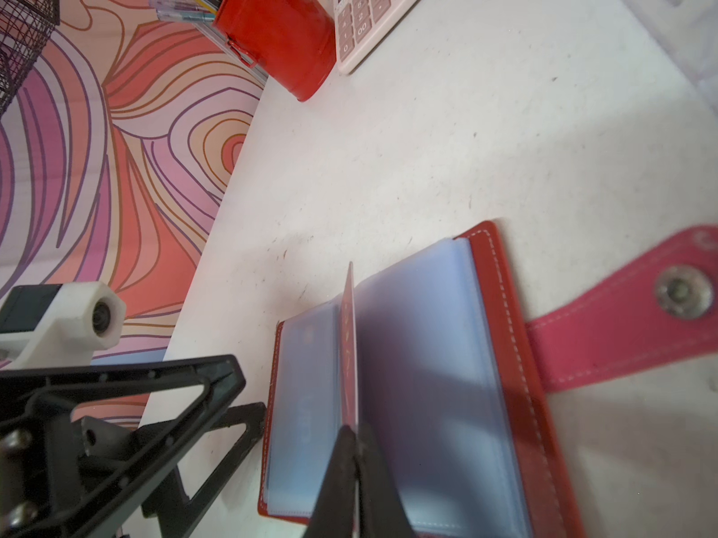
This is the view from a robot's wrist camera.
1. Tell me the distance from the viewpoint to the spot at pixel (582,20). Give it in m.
0.131 m.
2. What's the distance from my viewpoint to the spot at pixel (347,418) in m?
0.123 m.
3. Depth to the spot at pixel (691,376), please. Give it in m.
0.076 m.
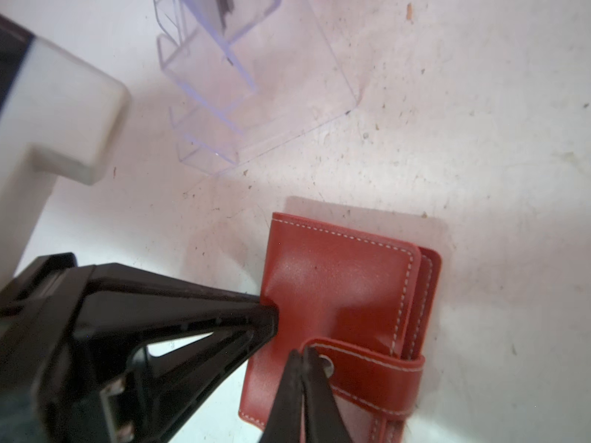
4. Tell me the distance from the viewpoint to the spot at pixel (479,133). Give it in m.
0.099 m.
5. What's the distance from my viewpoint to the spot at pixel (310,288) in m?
0.116 m.
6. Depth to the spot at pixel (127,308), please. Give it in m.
0.089 m.
